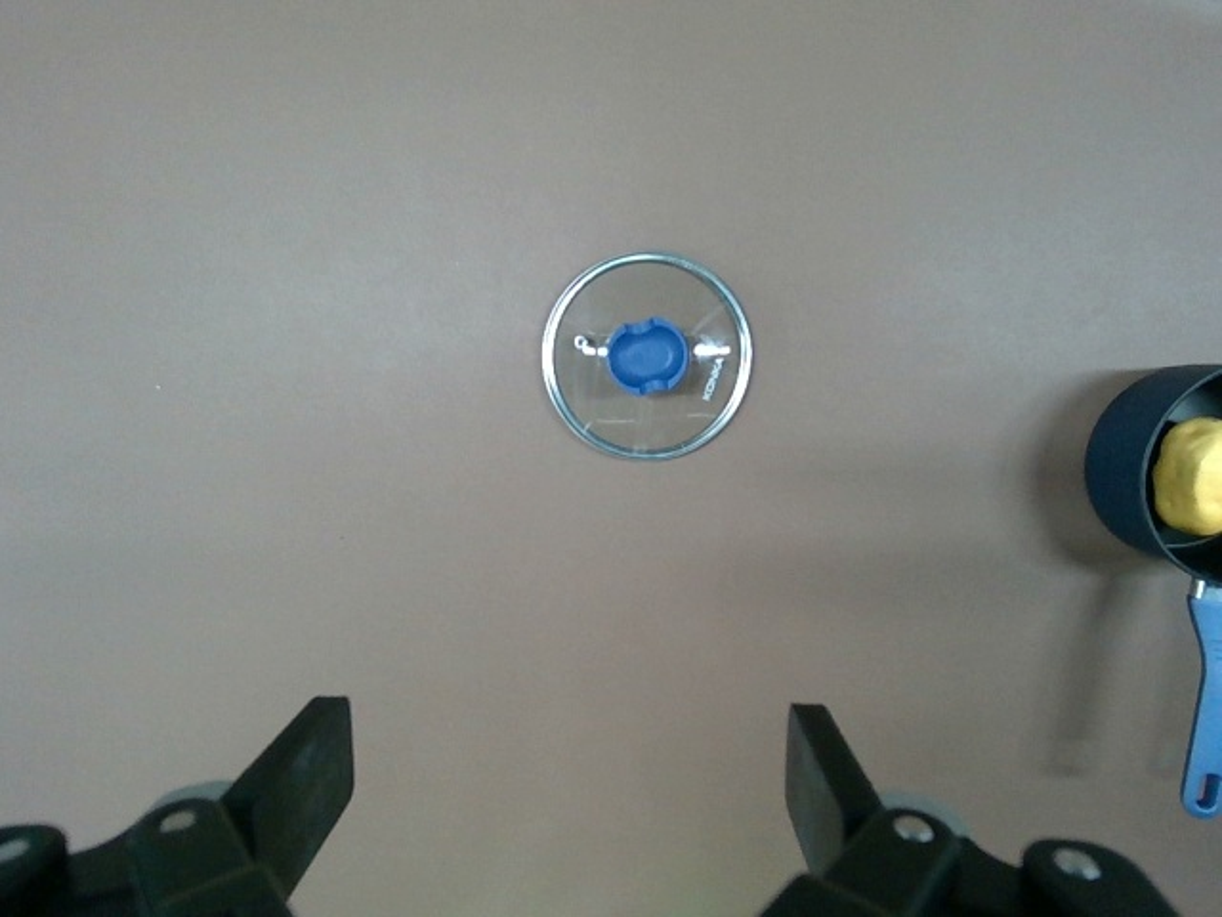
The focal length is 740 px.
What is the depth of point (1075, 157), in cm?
58.3
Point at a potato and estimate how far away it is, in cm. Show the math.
Location: (1192, 478)
Opposite edges: (1186, 421), (1186, 533)
Apparent span = 533 - 421 = 112 px
True span ≈ 8.6 cm
Distance = focal length · true span / apparent span = 740 · 8.6 / 112 = 56.8 cm
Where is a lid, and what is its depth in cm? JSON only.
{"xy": [646, 360], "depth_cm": 56.8}
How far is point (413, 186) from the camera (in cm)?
61.0
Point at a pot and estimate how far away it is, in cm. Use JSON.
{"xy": [1125, 459], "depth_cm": 55.3}
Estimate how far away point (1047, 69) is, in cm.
57.6
